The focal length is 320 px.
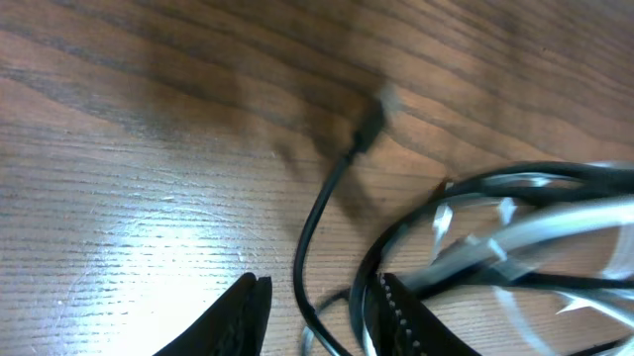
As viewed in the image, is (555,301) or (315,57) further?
(555,301)

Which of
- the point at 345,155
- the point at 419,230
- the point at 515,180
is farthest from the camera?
the point at 515,180

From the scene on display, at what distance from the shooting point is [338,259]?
0.179 m

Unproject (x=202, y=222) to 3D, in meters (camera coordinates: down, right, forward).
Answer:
(0.020, -0.053, 0.145)

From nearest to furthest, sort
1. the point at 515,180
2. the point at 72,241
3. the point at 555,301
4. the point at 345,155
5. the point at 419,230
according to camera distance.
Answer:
the point at 72,241
the point at 345,155
the point at 419,230
the point at 515,180
the point at 555,301

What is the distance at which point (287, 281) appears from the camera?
17.0 centimetres

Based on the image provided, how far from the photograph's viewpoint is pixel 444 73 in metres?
0.174

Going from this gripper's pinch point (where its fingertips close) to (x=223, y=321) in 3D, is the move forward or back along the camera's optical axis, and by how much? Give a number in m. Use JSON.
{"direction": "back", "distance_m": 0.034}

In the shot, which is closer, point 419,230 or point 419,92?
point 419,92

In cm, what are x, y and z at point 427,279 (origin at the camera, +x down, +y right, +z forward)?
(6.7, 7.1, 21.2)

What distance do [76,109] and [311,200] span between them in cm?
10.3

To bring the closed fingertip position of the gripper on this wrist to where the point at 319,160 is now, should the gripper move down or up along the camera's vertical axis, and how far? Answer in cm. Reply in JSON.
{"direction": "up", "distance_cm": 4.2}

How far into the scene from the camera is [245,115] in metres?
0.139

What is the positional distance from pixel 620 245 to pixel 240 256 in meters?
0.356

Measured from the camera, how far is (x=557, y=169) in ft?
0.764

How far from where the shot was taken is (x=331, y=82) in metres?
0.150

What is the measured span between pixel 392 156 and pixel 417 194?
31 mm

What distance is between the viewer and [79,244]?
5.04 inches

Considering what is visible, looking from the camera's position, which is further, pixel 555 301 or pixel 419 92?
pixel 555 301

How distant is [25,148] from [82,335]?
8.3 cm

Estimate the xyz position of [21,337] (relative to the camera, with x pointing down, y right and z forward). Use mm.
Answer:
(64, -121, 129)

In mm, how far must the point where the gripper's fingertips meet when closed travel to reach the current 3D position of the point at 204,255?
75

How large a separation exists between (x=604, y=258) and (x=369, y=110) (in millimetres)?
297

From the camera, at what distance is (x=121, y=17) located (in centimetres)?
11.4

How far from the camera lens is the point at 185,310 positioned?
0.501 ft

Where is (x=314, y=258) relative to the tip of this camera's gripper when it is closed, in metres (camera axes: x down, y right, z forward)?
(0.009, -0.002, 0.078)

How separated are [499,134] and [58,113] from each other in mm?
225
